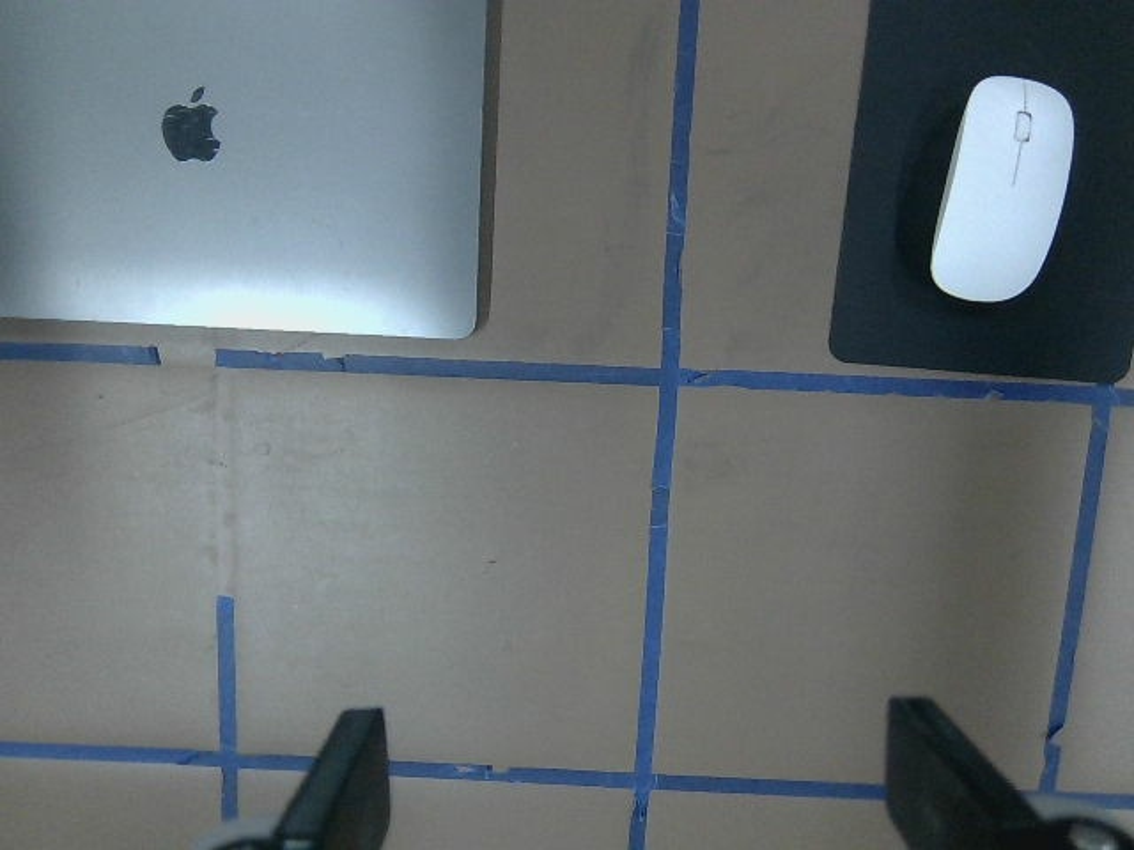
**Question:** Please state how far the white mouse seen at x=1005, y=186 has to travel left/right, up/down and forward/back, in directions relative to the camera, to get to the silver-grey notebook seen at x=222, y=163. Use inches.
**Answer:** 15.7 inches left; 0.7 inches up; 0.8 inches forward.

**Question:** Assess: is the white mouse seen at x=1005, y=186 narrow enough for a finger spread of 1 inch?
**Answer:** No.

